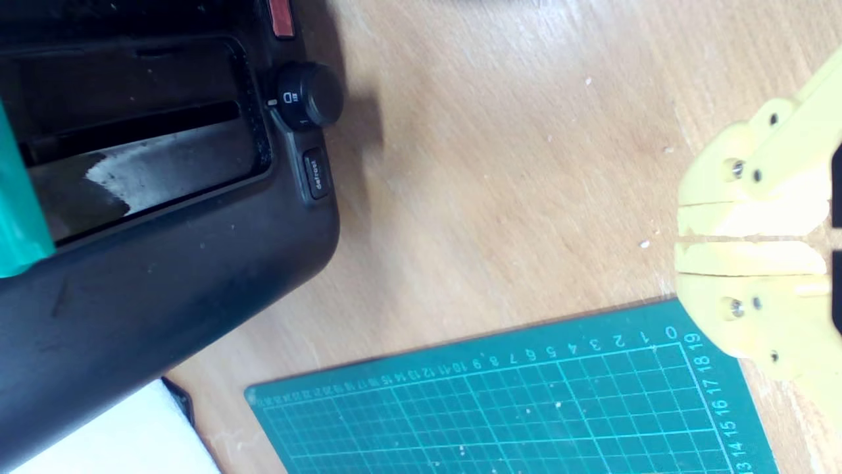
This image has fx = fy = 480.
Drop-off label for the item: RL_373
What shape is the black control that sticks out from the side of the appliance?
Round, like a short cylinder.
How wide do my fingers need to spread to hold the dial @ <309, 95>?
4 cm
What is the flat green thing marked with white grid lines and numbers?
It is a cutting mat.
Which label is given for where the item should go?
The item should go to the place labelled RL_373.
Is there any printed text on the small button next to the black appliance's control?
Yes, the small button has a word printed on it.
